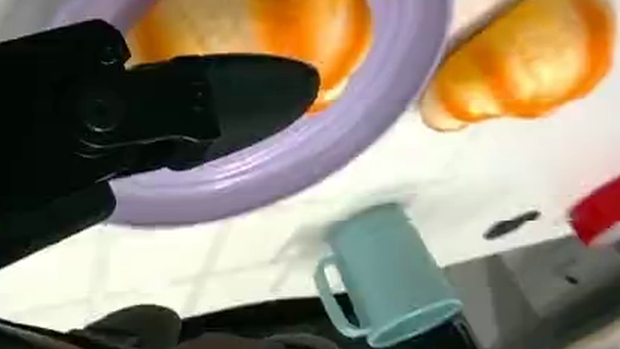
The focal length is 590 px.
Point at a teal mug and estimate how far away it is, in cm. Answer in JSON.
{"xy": [386, 278], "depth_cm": 44.2}
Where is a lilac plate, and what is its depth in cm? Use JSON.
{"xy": [409, 50], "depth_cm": 28.2}
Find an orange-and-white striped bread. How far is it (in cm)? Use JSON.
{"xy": [266, 5], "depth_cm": 19.8}
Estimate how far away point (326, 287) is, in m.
0.460
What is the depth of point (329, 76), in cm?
22.6
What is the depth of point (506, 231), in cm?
65.3
